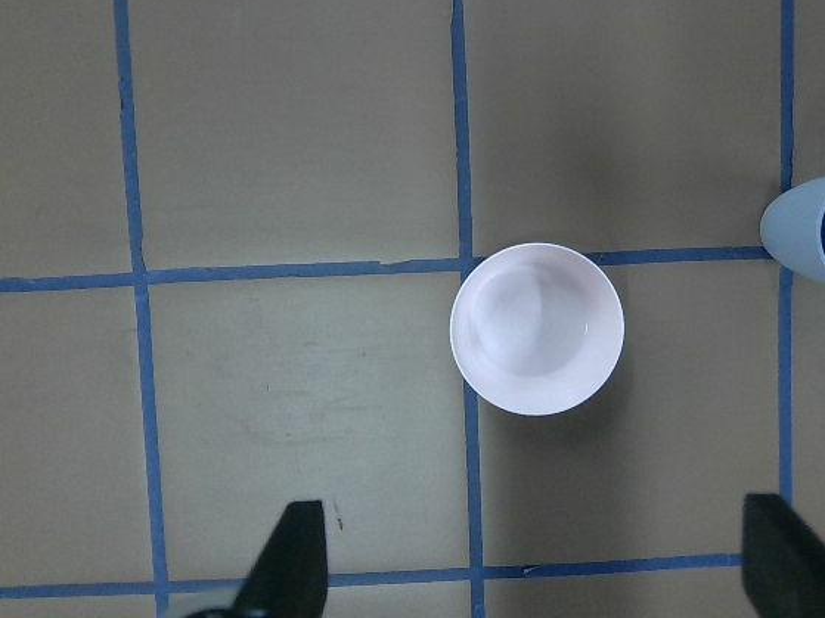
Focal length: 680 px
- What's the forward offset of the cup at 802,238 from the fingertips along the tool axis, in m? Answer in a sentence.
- The cup at 802,238 lies ahead of the gripper tips, along the gripper axis, by 0.279 m.
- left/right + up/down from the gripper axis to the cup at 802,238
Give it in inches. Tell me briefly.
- You'd move 7.5 in right and 1.8 in up.
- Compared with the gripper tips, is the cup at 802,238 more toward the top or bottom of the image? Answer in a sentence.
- The cup at 802,238 is closer to the top edge than the gripper tips.
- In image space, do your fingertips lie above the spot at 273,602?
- Yes.
